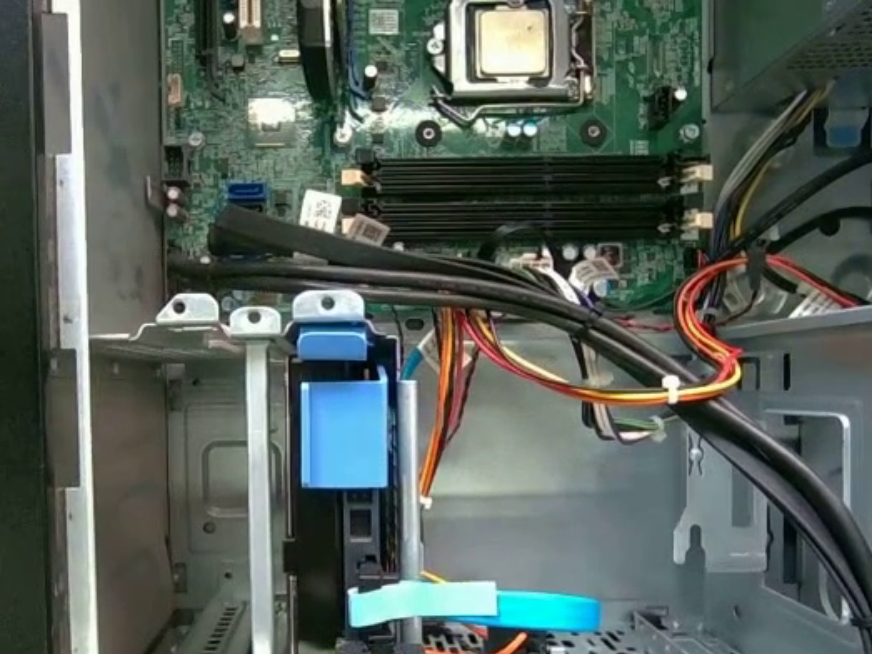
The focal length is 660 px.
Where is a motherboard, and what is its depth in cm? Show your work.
Location: (439, 120)
Opposite edges: (165, 152), (702, 152)
Apparent size = 702 - 165 = 537 px
Real size ≈ 24.1 cm
Distance from the camera = focal length × real size / apparent size = 660 × 24.1 / 537 = 29.6 cm
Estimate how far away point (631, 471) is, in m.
0.318
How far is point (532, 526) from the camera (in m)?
0.318
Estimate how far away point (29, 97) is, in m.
0.142
